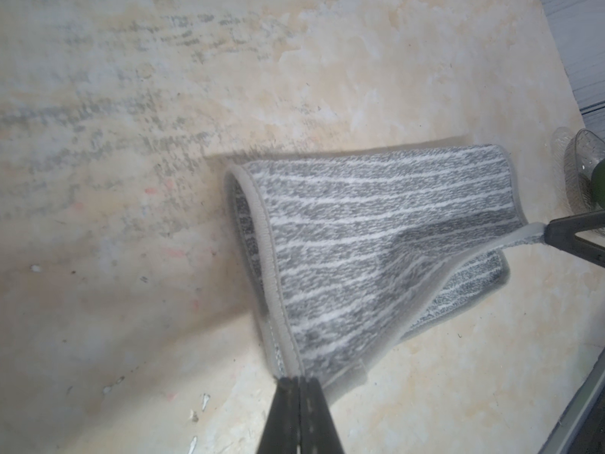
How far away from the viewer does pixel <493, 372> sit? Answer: Maybe 0.245 meters.
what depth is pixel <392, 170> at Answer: 0.202 meters, roughly.
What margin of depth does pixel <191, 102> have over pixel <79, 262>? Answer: 0.038 meters.
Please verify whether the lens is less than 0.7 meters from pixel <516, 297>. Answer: yes
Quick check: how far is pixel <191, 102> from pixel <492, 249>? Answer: Estimated: 0.231 meters.
